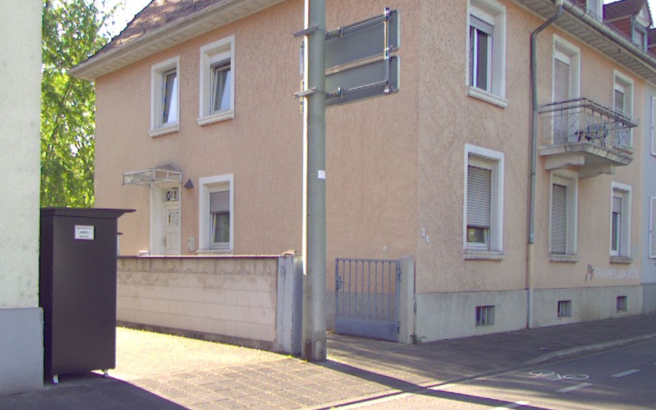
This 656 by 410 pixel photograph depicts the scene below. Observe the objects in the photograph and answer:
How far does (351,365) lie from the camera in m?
9.43

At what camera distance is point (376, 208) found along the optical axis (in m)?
13.3

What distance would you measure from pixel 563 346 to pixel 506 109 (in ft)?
17.3

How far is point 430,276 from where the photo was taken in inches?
508

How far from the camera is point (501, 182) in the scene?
15382 millimetres

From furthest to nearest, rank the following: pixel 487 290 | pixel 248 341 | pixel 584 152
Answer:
pixel 584 152, pixel 487 290, pixel 248 341

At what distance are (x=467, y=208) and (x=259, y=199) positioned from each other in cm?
455

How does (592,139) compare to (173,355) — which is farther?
(592,139)

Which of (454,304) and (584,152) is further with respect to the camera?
(584,152)

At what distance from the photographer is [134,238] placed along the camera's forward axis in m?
18.6

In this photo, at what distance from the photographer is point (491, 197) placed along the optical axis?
50.2 ft

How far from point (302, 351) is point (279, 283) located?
106 cm

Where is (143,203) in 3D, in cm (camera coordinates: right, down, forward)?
(-532, -7, 1836)

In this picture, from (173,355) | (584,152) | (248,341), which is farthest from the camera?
(584,152)

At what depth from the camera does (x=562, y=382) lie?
919cm

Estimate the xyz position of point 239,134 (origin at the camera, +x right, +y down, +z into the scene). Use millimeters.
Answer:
(-2156, -1634, 15870)

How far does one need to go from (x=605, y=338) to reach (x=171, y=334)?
28.7 feet

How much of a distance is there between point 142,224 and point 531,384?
12435mm

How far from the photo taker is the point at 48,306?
274 inches

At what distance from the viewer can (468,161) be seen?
46.2 feet

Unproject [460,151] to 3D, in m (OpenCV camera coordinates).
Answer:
(2.55, -1.01, 13.89)

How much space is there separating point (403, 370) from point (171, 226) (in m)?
10.4

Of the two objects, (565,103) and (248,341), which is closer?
(248,341)
